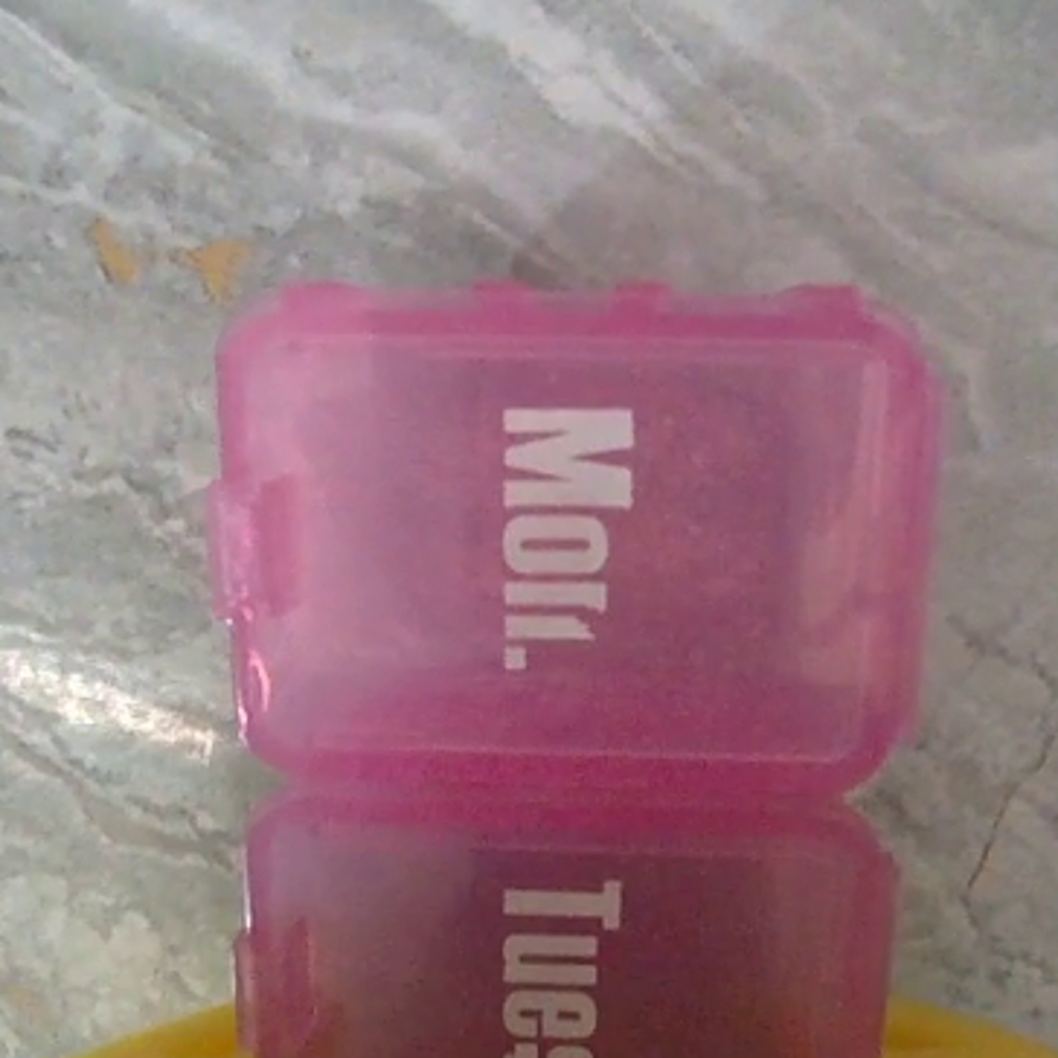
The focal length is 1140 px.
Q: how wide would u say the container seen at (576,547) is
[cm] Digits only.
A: 2.8
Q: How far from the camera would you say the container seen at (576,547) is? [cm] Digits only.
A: 6.3
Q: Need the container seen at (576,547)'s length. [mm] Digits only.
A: 41
